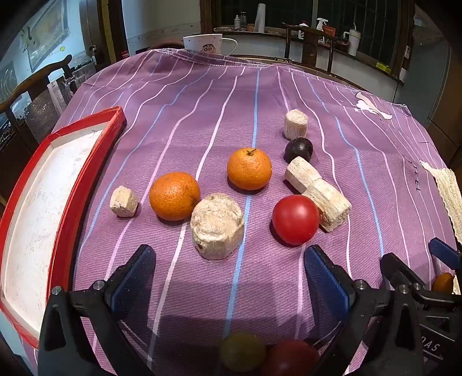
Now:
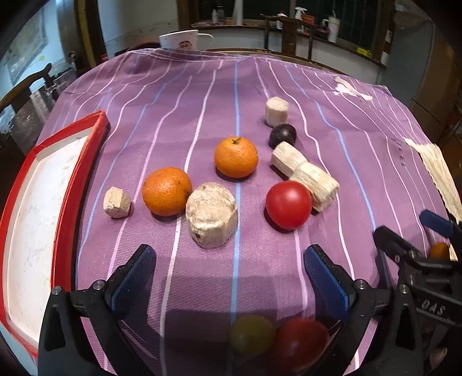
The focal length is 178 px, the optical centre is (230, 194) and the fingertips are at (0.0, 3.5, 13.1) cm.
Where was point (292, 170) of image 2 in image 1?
[305, 187]
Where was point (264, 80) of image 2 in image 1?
[285, 91]
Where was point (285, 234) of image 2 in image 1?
[290, 250]
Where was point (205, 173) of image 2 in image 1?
[216, 182]
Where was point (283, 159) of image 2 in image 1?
[297, 174]
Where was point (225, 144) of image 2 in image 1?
[239, 154]
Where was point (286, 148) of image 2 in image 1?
[301, 164]
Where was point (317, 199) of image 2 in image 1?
[327, 218]
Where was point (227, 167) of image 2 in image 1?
[239, 179]
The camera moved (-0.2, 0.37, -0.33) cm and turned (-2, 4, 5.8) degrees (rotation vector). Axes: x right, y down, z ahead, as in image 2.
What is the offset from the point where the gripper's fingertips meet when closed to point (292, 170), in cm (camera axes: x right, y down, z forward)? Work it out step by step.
Same point in image 1: (305, 187)
Lens distortion: small
With the camera's turn undone = (305, 187) rotated by (2, -4, -5.8) degrees = (290, 174)
Parallax in y = 174 - 170 = 4 px, too small to triangulate
Estimated depth ≈ 13.2 cm
Right of the camera ≈ 4.9 cm
Down from the camera ≈ -1.8 cm
Offset = (right, down, depth) - fingertips = (4.9, -1.8, 13.2) - (0.0, 3.5, 13.1) = (4.9, -5.3, 0.1) cm
Would the fingertips close on that exact spot? no
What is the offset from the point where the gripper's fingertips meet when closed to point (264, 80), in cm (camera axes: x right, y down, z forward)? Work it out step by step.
Same point in image 1: (285, 91)
Lens distortion: too large to triangulate
Estimated depth ≈ 25.1 cm
Right of the camera ≈ 5.7 cm
Down from the camera ≈ -19.1 cm
Offset = (right, down, depth) - fingertips = (5.7, -19.1, 25.1) - (0.0, 3.5, 13.1) = (5.7, -22.6, 12.0) cm
Would the fingertips close on that exact spot? no
